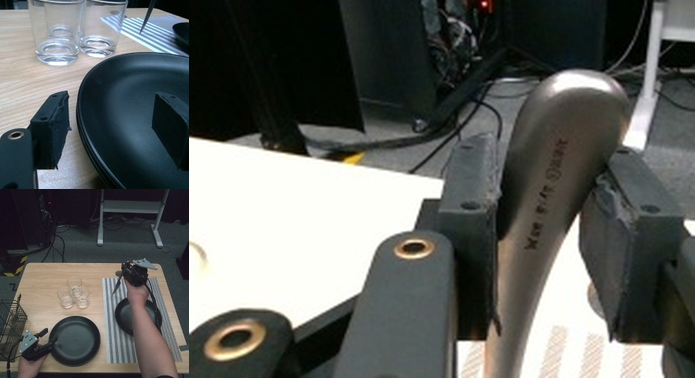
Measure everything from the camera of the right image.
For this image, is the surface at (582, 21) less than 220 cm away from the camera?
yep
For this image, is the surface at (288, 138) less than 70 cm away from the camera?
nope
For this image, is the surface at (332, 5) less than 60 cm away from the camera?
nope
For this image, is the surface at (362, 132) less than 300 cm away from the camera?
yep
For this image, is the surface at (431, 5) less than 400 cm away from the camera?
yep
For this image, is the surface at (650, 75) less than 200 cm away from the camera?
yep
